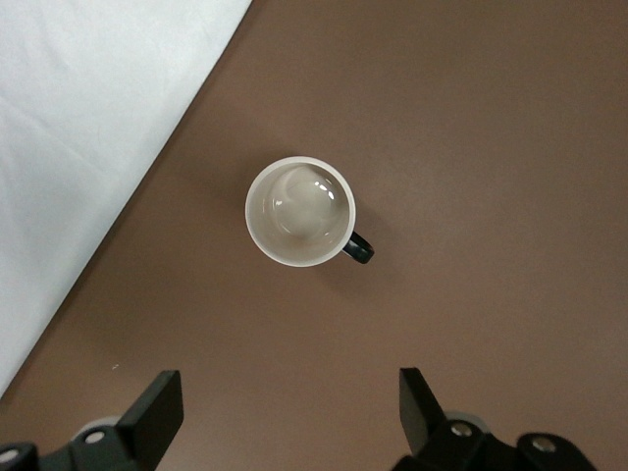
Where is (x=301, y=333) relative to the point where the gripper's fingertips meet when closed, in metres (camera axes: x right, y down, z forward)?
(-0.006, 0.049, 0.265)

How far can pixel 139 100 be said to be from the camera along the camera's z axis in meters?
0.40

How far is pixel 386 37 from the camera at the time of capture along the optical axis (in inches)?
14.75

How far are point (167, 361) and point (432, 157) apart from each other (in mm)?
377

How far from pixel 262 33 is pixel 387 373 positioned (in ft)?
1.27

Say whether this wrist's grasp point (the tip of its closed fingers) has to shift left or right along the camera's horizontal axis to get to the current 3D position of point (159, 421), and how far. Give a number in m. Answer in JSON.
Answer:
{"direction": "left", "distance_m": 0.042}

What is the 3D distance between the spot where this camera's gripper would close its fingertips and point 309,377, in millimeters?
291

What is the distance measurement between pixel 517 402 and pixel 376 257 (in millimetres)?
232

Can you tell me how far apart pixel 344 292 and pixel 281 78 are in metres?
0.24

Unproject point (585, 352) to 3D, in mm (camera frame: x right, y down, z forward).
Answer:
(294, 127, 411)

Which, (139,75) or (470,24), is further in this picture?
(139,75)

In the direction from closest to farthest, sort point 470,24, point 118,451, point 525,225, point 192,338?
point 118,451 < point 470,24 < point 525,225 < point 192,338

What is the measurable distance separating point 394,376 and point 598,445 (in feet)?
0.80

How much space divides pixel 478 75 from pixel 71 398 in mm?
592

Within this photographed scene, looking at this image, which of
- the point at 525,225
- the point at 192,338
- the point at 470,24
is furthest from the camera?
the point at 192,338

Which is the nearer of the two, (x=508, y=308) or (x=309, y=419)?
(x=508, y=308)

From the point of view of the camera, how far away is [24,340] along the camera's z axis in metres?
0.45

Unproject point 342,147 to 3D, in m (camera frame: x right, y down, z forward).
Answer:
(0.028, -0.093, 0.394)

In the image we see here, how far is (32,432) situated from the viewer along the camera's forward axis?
1.548ft

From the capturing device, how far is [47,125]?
1.340ft

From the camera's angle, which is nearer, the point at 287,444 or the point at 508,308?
the point at 508,308

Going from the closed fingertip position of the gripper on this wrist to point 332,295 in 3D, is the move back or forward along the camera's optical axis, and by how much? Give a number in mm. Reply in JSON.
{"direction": "forward", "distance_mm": 256}

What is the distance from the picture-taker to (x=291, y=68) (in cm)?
38.5

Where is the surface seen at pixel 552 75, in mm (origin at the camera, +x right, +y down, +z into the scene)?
(233, -160, 370)

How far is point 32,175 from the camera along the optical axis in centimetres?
41.8

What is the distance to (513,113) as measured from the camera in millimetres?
378

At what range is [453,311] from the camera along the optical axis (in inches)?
16.27
